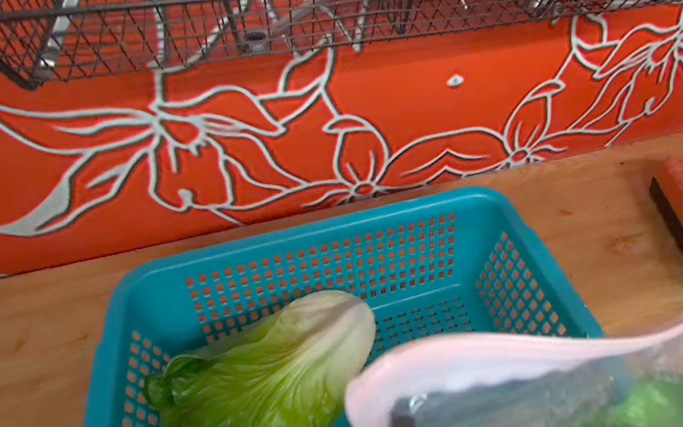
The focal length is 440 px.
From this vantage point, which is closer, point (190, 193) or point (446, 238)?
point (446, 238)

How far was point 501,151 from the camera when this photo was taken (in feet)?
1.934

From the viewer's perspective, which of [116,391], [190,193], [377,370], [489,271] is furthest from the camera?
[190,193]

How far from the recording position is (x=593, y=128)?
60.1 cm

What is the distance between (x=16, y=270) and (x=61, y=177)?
5.29 inches

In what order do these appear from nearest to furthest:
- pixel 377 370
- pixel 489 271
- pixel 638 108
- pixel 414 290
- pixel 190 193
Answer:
pixel 377 370 < pixel 489 271 < pixel 414 290 < pixel 190 193 < pixel 638 108

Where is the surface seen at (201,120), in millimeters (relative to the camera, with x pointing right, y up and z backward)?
(-138, 89, -458)

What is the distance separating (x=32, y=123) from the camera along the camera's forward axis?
0.421 meters

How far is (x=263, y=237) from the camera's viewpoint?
15.24 inches

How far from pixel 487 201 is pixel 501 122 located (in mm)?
194

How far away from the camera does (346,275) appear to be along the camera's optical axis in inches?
16.69

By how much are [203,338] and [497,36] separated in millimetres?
422

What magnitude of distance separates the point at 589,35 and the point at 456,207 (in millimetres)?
290

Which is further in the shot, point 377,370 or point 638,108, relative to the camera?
point 638,108

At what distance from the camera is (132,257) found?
0.519 metres

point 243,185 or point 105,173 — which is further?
point 243,185

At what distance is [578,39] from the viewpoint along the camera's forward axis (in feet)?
1.631

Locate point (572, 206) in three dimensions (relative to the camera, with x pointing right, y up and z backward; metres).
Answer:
(0.299, 0.009, -0.536)

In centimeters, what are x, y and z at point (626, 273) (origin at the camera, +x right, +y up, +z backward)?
(32.2, -6.3, -46.6)

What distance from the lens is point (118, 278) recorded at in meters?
0.503

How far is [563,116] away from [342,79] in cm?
32.4

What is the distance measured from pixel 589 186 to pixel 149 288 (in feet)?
1.729

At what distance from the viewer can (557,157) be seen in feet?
2.047
